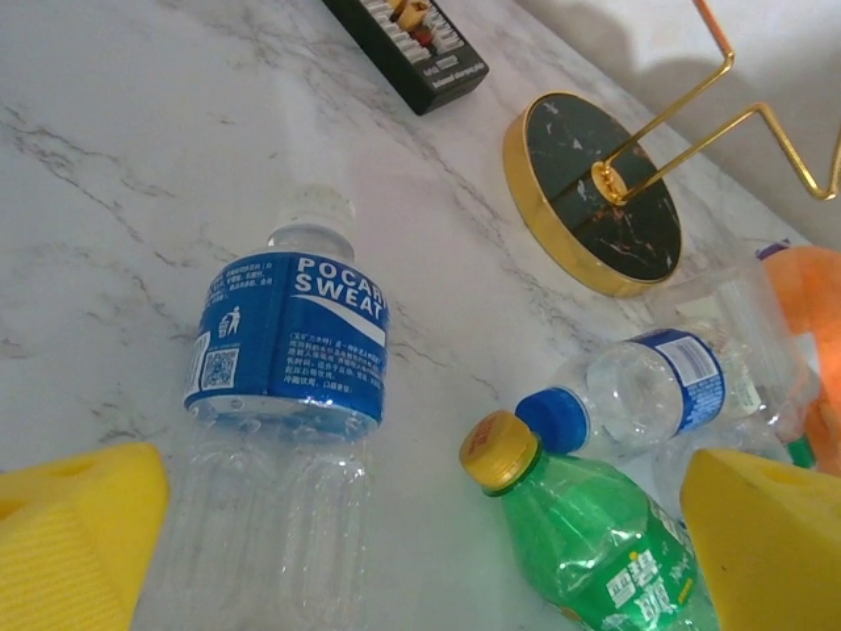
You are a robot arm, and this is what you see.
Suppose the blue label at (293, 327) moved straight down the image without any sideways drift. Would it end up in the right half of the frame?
no
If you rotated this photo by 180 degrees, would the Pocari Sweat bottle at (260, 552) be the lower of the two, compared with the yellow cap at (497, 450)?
no
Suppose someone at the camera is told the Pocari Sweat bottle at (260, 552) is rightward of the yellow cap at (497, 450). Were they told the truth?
no
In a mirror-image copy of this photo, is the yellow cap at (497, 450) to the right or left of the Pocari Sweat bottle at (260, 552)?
left
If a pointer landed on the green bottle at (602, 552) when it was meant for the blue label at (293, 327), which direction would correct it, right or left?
left
